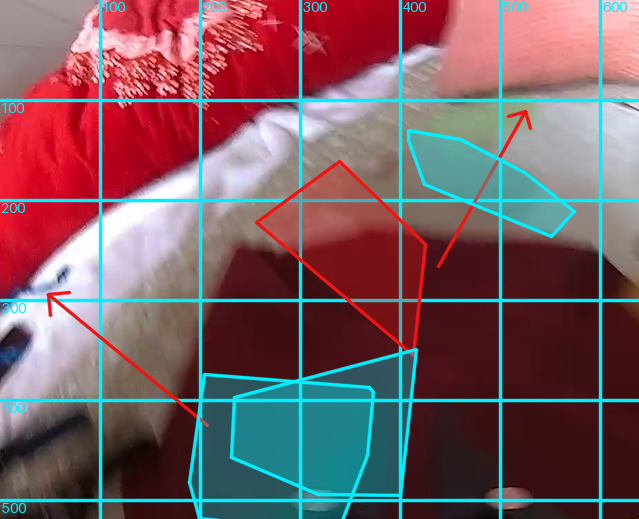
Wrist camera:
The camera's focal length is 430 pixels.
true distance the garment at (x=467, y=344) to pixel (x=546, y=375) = 35mm.
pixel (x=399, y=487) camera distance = 130mm.
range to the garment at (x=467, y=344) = 162mm.
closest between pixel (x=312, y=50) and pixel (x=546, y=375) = Pixel (x=546, y=375).
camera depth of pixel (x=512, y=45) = 295mm.
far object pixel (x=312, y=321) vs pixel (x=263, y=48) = Pixel (x=263, y=48).
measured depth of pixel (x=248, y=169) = 383mm.
